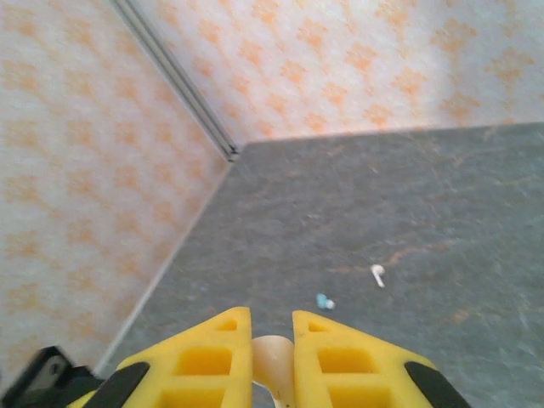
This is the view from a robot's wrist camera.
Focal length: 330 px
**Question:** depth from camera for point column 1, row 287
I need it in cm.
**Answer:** 54.6 centimetres.

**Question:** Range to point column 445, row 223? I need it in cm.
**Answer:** 47.8 centimetres.

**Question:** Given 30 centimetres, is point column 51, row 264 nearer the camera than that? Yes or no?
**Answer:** No.

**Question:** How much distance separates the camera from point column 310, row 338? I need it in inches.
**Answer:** 2.9 inches.

